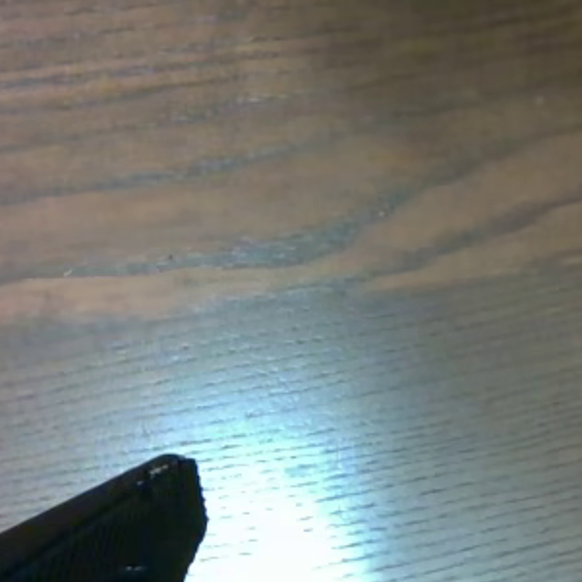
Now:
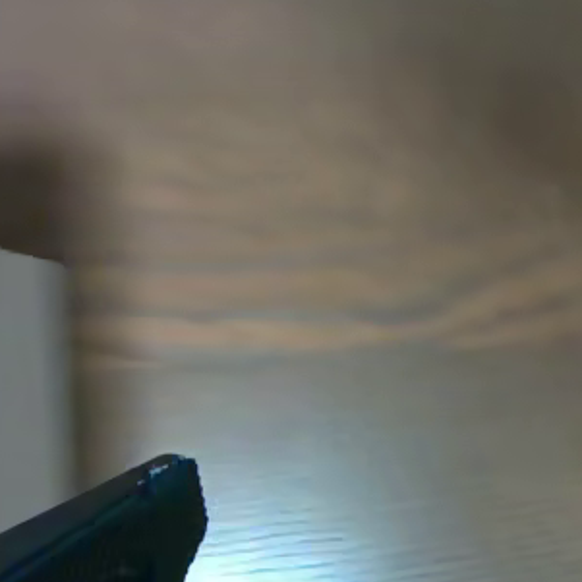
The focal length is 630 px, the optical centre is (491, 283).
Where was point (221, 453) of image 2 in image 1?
[61, 462]
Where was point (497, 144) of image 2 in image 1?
out of view
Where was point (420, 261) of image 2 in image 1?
[314, 169]
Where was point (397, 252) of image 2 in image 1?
[277, 157]
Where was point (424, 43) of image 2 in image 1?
out of view
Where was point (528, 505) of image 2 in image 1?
[495, 492]
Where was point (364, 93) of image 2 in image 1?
out of view
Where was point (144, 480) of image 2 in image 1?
on the gripper
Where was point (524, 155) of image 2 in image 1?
out of view
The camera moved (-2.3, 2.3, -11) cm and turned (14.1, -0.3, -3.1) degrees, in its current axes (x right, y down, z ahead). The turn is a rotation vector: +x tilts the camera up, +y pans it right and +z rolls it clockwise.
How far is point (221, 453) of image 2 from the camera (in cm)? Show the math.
Same point in image 1: (61, 462)
Lens distortion: too large to triangulate
Estimated depth ~ 31.0 cm
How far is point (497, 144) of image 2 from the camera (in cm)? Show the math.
Same point in image 1: out of view, so can't triangulate
Estimated depth ~ 34.7 cm
